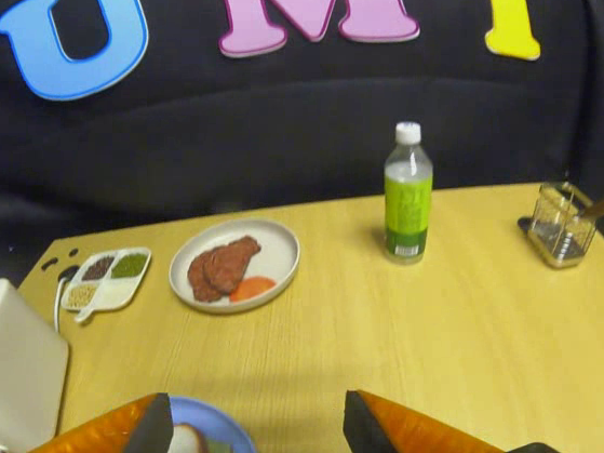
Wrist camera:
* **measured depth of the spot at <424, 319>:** 15.6 inches
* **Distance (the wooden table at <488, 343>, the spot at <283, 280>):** 10.8 inches
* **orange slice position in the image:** <253, 289>
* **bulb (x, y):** No bulb visible
